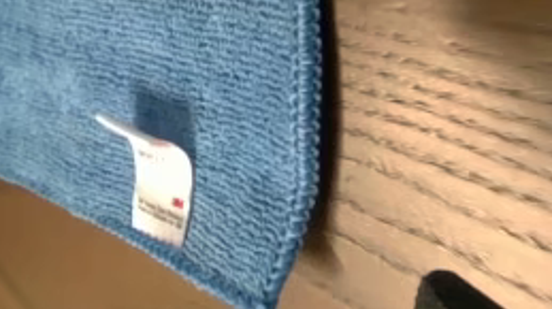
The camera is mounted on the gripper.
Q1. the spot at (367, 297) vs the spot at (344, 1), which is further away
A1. It would be the spot at (367, 297).

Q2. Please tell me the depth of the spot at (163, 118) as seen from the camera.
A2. Estimated at 0.166 m.

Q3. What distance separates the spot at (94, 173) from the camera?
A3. 0.189 m.

